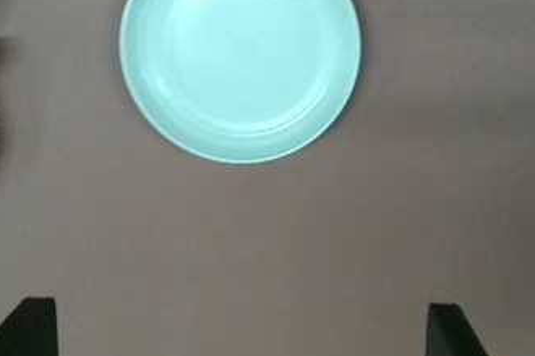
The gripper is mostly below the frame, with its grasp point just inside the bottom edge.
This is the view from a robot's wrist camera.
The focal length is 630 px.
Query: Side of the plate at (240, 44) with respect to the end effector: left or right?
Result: left
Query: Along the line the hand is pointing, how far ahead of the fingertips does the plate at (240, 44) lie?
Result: 38.6 cm
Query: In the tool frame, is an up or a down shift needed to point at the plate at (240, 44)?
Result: up
